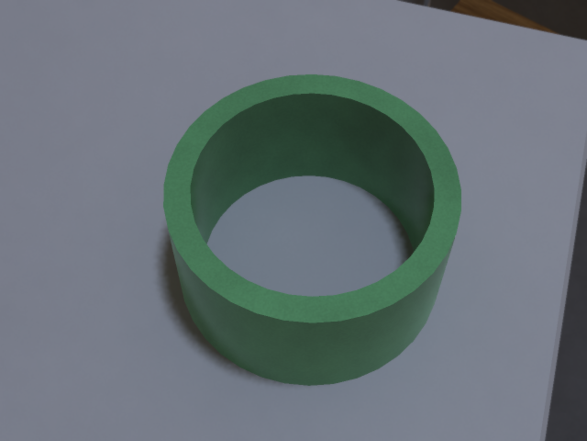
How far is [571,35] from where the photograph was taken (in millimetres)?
1597

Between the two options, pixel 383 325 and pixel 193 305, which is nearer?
pixel 383 325

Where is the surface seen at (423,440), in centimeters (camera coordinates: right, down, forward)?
(4.1, 7.0, 27.8)

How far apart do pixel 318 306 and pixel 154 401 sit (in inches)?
2.83

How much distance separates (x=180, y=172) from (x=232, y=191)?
0.154 feet

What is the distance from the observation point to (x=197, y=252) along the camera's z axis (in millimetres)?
259

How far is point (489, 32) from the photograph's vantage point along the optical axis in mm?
372

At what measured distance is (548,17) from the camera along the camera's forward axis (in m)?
1.621

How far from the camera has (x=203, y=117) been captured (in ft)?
0.938

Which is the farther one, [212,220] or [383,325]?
[212,220]

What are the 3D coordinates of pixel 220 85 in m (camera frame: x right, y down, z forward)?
(-0.030, -0.055, 0.356)

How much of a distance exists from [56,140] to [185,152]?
0.282 feet

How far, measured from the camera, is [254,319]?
25.2 cm

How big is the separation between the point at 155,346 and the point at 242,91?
3.58 inches

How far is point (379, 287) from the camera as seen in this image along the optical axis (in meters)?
0.253

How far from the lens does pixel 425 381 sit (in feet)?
0.946

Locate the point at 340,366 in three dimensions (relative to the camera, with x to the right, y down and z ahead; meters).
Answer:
(0.015, 0.046, 0.276)

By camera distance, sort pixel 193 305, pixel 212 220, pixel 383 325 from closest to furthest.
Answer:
pixel 383 325 → pixel 193 305 → pixel 212 220

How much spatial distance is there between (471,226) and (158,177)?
0.119 meters

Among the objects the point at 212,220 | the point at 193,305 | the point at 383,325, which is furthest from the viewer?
the point at 212,220

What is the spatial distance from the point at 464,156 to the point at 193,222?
0.406ft

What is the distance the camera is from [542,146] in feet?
1.115

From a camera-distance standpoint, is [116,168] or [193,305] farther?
[116,168]
